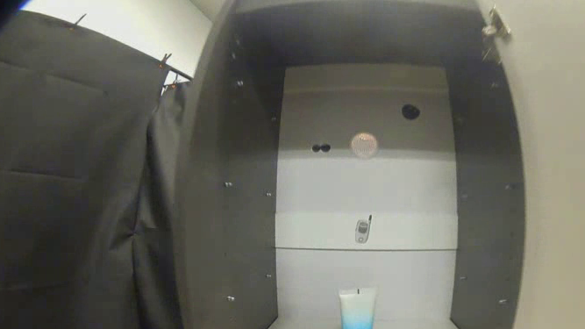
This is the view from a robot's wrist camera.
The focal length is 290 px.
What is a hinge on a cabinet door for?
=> Letting the door swing open and shut
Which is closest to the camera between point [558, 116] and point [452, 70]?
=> Point [558, 116].
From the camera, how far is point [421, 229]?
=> 446 mm.
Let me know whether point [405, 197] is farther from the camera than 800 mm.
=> No.
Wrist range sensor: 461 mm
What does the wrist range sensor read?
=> 461 mm
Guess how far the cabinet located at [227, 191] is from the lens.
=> 361 mm.
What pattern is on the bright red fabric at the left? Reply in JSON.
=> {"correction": "The fabric at the left is dark grey or black, not bright red.", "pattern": "none, it looks plain"}
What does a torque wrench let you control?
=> How tightly a fastener is turned
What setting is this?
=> It's the inside of an open cabinet, with dark fabric hanging to its left.
